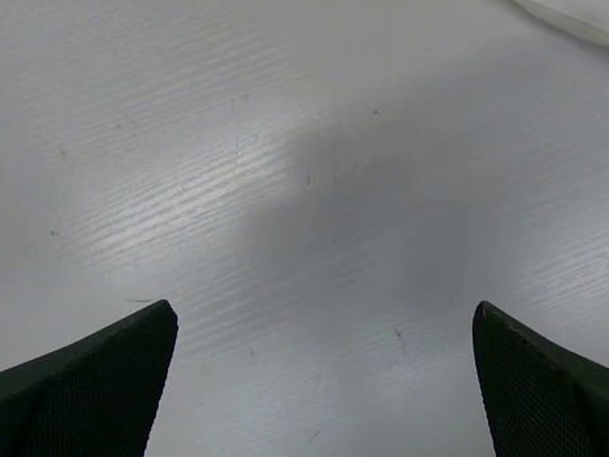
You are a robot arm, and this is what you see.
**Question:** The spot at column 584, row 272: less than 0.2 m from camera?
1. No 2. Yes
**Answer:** 1

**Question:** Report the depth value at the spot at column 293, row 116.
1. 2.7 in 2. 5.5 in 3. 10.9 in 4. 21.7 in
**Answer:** 3

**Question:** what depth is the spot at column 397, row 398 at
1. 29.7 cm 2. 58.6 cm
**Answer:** 1

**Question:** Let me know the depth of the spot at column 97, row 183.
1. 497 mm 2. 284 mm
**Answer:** 2

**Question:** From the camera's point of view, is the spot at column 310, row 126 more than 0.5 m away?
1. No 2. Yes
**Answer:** 1

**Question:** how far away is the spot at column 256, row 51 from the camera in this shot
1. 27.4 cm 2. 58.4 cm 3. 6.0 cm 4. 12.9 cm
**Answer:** 1

